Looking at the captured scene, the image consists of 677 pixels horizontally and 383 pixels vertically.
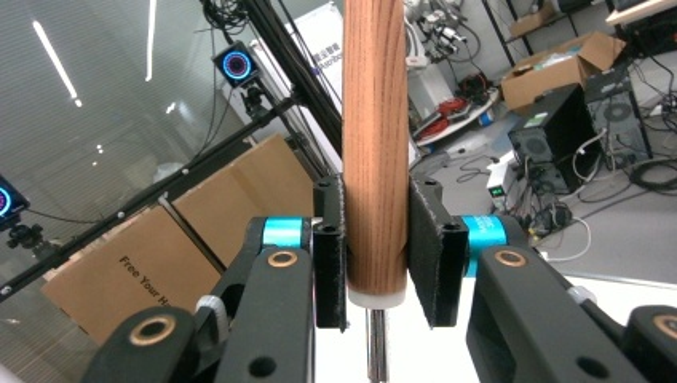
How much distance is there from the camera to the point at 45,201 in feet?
6.757

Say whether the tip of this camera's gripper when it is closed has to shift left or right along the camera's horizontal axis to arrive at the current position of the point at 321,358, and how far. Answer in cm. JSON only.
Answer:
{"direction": "left", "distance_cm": 3.6}

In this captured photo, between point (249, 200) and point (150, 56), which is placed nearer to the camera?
point (249, 200)

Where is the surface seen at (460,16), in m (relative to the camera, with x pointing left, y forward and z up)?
(-1.004, 2.847, 1.436)

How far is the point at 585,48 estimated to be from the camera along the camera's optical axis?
2060 mm

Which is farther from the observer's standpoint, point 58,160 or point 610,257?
point 58,160

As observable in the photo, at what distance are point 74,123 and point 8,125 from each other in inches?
11.89

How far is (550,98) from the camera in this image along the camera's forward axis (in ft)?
5.163

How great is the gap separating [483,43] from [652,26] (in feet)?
3.703

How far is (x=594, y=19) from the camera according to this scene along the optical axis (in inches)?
92.23

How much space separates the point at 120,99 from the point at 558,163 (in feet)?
8.472

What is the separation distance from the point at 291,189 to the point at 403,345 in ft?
5.717

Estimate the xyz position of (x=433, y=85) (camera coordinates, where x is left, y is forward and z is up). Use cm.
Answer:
(-79.9, 292.9, 89.0)

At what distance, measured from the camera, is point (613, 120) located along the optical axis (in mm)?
1364

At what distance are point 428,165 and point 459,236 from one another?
2.696 m

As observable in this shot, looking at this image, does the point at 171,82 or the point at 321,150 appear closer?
the point at 321,150

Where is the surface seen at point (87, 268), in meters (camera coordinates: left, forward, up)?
(1.207, 1.649, -0.376)

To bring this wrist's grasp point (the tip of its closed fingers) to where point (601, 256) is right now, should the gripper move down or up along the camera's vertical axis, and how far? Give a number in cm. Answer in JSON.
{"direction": "down", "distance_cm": 21.8}

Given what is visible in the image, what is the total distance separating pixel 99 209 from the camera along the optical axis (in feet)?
7.202

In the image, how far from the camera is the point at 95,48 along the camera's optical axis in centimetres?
225.5

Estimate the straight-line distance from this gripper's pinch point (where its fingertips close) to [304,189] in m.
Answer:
2.104

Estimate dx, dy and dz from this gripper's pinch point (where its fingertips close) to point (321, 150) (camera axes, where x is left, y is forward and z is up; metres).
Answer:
(0.085, 1.426, 0.183)

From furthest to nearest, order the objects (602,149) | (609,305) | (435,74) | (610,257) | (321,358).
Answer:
(435,74) > (602,149) > (610,257) > (321,358) > (609,305)

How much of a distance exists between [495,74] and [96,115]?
121.76 inches

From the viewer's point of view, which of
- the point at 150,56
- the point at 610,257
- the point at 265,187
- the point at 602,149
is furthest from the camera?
the point at 150,56

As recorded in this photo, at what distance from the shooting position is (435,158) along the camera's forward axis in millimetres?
2717

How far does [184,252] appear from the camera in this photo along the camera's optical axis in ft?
6.126
